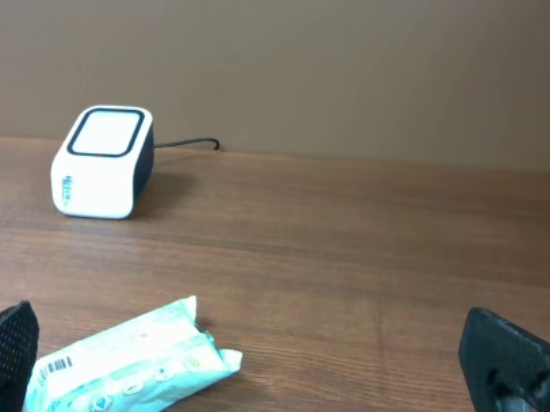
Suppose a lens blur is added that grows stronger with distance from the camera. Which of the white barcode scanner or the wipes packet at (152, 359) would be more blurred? The white barcode scanner
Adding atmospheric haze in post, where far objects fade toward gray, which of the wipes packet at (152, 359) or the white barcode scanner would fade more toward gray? The white barcode scanner
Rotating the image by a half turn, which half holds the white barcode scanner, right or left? Right
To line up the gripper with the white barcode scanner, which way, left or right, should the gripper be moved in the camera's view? Left
